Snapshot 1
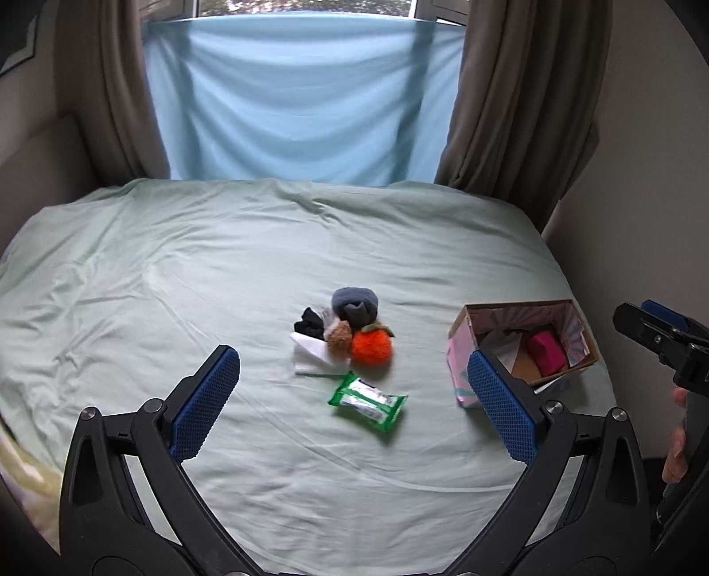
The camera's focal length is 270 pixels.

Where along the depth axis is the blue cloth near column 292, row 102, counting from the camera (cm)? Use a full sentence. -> The range from the camera to the blue cloth near column 292, row 102 is 85.9 centimeters.
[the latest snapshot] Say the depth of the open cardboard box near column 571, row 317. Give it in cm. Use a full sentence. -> The camera sees the open cardboard box near column 571, row 317 at a depth of 47.7 centimeters.
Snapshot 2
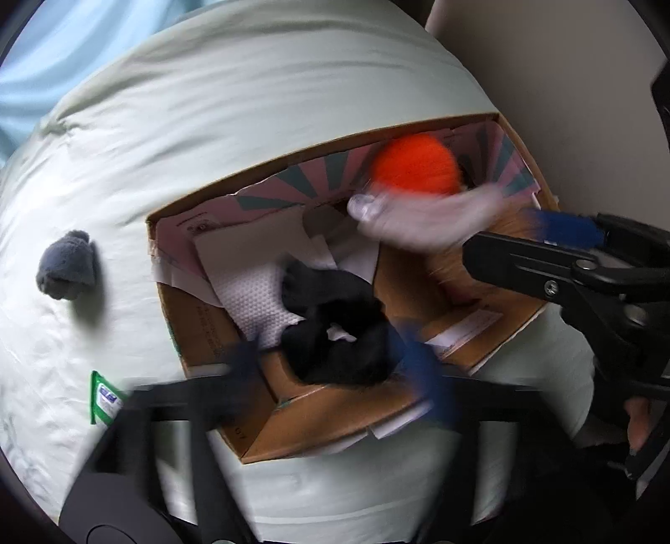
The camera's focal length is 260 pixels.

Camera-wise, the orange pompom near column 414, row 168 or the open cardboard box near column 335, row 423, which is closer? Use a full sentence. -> In the comparison between the orange pompom near column 414, row 168 and the open cardboard box near column 335, row 423, the closer to the camera is the open cardboard box.
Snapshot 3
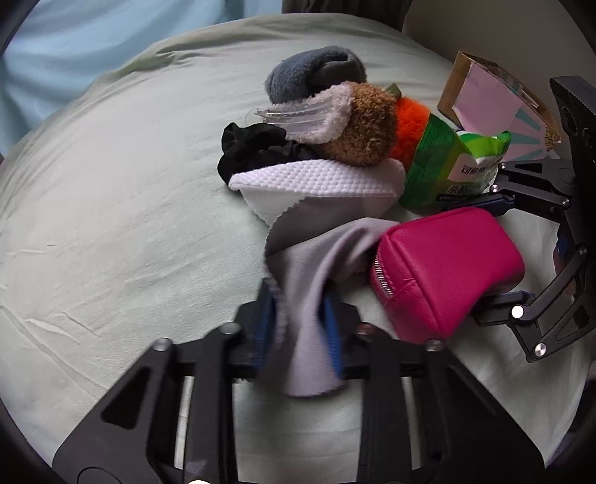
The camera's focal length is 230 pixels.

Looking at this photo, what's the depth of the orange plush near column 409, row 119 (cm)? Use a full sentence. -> The orange plush near column 409, row 119 is at a depth of 15.8 centimeters.
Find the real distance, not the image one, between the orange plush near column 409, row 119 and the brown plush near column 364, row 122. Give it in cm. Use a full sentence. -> The brown plush near column 364, row 122 lies at a distance from the orange plush near column 409, row 119 of about 6.7 centimeters.
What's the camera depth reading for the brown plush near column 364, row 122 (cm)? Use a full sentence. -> The estimated depth of the brown plush near column 364, row 122 from the camera is 12.4 centimeters.
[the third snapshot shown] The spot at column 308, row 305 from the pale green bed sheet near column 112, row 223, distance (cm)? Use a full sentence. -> From the spot at column 308, row 305 to the pale green bed sheet near column 112, row 223 it is 16.7 centimeters.
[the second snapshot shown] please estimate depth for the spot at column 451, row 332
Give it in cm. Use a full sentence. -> In camera coordinates, the spot at column 451, row 332 has a depth of 18.0 centimeters.
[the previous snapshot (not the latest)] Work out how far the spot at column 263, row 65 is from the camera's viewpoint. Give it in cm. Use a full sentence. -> From the look of it, the spot at column 263, row 65 is 28.8 centimeters from the camera.
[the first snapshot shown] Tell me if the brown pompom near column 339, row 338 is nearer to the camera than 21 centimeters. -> Nope.
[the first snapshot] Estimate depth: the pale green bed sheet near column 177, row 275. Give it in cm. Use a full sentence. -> The distance between the lens and the pale green bed sheet near column 177, row 275 is 56.1 centimeters.
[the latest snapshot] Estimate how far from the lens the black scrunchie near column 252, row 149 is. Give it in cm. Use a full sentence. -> The z-distance from the camera to the black scrunchie near column 252, row 149 is 15.2 centimeters.
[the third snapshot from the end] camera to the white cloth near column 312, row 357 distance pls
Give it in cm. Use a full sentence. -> The camera sees the white cloth near column 312, row 357 at a depth of 47.1 centimeters.
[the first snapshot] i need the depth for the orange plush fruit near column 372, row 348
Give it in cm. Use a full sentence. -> In camera coordinates, the orange plush fruit near column 372, row 348 has a depth of 45.3 centimeters.
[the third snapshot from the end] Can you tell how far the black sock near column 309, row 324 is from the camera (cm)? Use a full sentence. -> The picture puts the black sock near column 309, row 324 at a depth of 49.9 centimeters.
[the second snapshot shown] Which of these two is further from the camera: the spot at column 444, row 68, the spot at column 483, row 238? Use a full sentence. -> Of the spot at column 444, row 68 and the spot at column 483, row 238, the more distant from the viewpoint is the spot at column 444, row 68.
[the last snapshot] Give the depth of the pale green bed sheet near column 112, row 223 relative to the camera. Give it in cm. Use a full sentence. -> The pale green bed sheet near column 112, row 223 has a depth from the camera of 14.3 centimeters.
